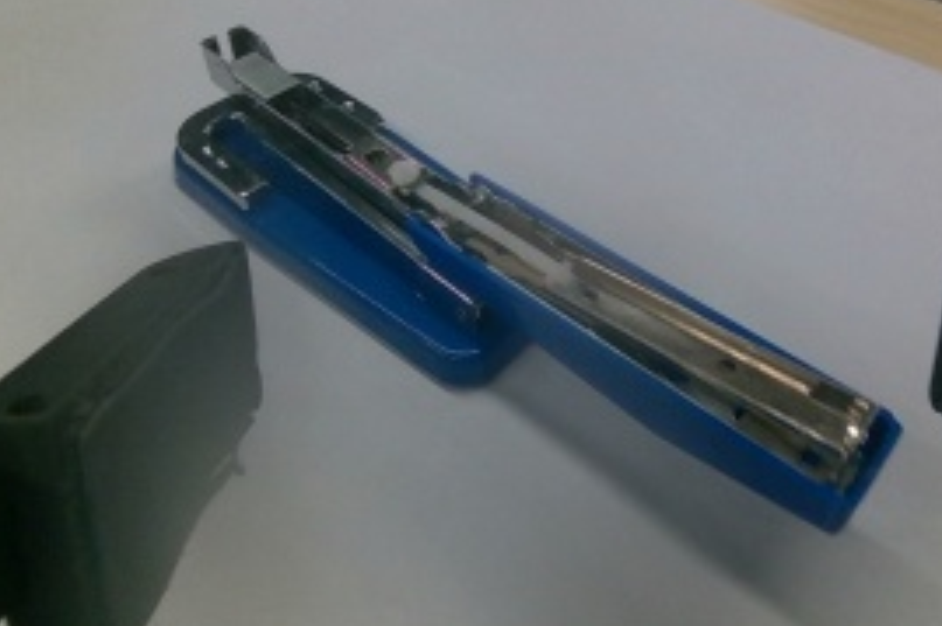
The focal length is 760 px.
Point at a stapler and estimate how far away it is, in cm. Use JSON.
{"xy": [520, 313], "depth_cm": 17.2}
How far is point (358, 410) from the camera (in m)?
0.183
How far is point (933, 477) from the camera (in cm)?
17.0
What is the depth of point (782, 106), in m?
0.272
